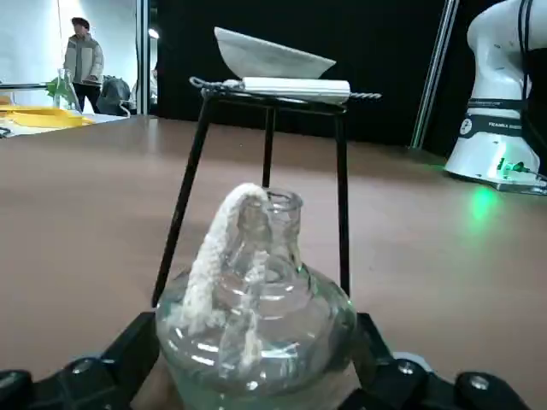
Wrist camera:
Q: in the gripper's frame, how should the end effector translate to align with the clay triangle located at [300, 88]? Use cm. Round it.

Right 2 cm, up 11 cm.

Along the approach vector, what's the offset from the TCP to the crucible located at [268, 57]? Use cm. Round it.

2 cm.

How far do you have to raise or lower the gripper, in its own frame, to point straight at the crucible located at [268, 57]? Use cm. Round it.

Up 12 cm.

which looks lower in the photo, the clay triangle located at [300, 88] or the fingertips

The fingertips.

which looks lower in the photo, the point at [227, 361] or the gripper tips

The point at [227, 361].

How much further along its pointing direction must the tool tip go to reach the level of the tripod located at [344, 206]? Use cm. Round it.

4 cm.

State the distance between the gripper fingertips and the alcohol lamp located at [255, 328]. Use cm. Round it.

4 cm.

